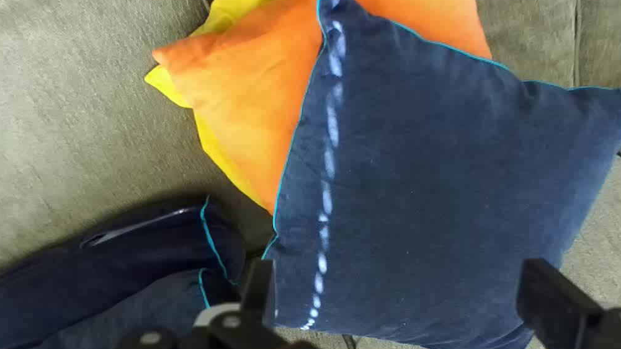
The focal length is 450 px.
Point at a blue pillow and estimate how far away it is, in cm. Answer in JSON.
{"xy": [450, 159], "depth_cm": 46.9}
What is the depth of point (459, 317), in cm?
55.3
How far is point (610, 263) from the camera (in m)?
0.693
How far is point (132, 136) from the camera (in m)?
0.703
